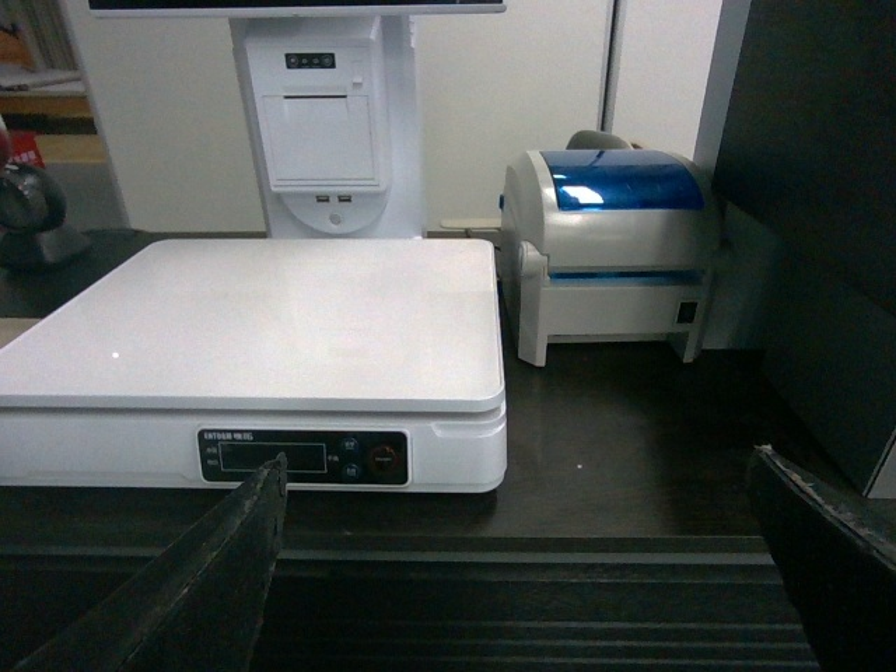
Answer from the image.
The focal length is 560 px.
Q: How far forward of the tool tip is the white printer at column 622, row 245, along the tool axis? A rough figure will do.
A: That'd be 38 cm.
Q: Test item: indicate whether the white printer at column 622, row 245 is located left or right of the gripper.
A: Pretty sure it's right.
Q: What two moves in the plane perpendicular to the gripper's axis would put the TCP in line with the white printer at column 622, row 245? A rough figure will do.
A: Go 12 cm to the right and 9 cm down.
